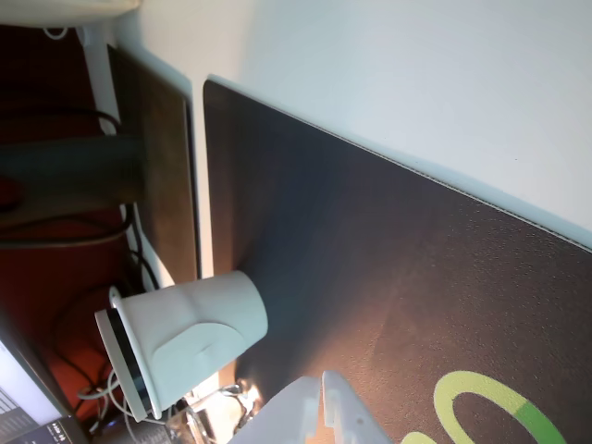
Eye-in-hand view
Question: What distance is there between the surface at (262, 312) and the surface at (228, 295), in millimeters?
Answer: approximately 26 mm

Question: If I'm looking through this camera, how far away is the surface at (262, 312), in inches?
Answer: approximately 8.4 in

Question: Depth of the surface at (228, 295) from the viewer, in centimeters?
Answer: approximately 20.5 cm

